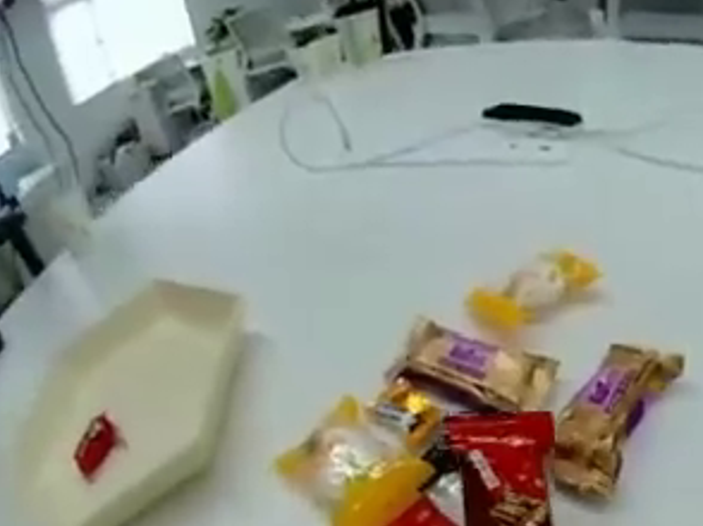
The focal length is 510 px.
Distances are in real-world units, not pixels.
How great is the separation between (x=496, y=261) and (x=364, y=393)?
127 millimetres

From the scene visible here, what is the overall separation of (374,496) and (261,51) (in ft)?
13.042

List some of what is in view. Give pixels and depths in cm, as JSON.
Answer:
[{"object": "tray", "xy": [147, 388], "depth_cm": 33.7}]

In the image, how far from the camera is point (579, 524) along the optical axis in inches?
6.46

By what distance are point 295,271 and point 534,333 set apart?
0.661ft

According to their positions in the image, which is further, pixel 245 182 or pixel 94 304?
pixel 245 182

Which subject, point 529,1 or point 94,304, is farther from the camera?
point 529,1

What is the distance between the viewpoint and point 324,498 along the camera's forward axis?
211 mm

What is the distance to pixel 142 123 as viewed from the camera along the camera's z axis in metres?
4.509

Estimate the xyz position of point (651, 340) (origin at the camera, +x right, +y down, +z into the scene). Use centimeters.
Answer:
(15.3, 3.8, 22.6)

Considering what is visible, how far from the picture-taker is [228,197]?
60.3cm

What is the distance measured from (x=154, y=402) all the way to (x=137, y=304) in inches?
4.00

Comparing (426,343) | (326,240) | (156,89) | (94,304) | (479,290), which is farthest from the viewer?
(156,89)

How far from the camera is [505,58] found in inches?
32.59

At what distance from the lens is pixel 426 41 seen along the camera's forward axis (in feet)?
6.623

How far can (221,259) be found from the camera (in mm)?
466

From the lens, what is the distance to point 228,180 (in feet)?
2.163

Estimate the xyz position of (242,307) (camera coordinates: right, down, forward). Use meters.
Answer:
(-0.071, 0.026, 0.321)
